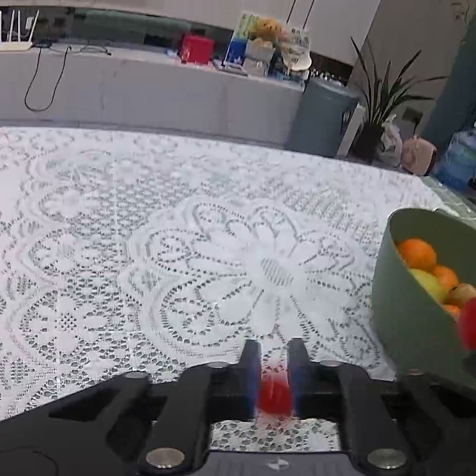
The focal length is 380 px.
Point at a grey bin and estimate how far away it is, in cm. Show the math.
Pixel: (323, 115)
Opposite edges: (297, 110), (345, 129)
Apparent span = sqrt((345 - 297)^2 + (129 - 110)^2) = 52 px
Physical span: about 23.9 cm
Depth = focal length * physical span / apparent span = 380 * 23.9 / 52 = 174.7 cm
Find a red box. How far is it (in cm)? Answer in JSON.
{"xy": [197, 48], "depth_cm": 153.0}
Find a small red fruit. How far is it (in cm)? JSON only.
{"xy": [274, 393], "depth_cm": 20.5}
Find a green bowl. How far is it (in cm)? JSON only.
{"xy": [406, 319], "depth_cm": 24.7}
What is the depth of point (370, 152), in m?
2.14
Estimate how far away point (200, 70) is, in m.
1.49
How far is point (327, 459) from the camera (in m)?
0.06
